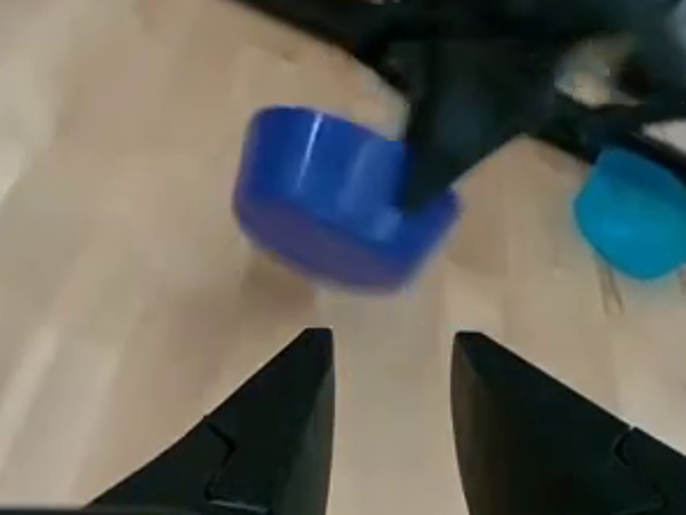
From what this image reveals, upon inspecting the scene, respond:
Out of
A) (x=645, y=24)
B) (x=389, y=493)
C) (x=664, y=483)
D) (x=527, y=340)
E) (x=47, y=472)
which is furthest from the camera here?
(x=527, y=340)

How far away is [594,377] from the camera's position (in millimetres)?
534

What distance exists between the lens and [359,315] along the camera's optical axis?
47.0 centimetres

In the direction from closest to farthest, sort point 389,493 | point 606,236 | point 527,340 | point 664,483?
point 664,483
point 389,493
point 527,340
point 606,236

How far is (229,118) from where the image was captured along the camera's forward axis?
0.528m

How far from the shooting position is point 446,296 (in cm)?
51.6

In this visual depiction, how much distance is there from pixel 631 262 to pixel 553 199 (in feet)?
0.271

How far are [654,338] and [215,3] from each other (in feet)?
1.458

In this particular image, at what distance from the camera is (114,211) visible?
1.423ft

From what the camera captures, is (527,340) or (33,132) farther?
(527,340)

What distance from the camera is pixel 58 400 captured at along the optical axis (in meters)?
0.352

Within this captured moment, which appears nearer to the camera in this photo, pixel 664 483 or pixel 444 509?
pixel 664 483

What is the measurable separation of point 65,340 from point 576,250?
0.416 metres

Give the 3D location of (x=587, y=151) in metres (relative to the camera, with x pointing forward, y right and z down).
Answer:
(0.705, 0.229, -0.100)

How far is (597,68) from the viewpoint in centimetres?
30.2

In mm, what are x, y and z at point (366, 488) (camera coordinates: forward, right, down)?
(398, 12, 121)

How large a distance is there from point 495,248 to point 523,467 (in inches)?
19.91

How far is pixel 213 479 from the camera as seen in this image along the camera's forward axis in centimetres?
6.3

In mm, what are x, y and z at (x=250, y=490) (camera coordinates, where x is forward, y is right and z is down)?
(61, -8, 19)

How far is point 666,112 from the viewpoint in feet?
2.214

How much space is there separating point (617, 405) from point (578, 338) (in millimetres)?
54

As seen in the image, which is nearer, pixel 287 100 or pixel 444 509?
pixel 444 509

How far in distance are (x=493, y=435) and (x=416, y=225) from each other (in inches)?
9.99
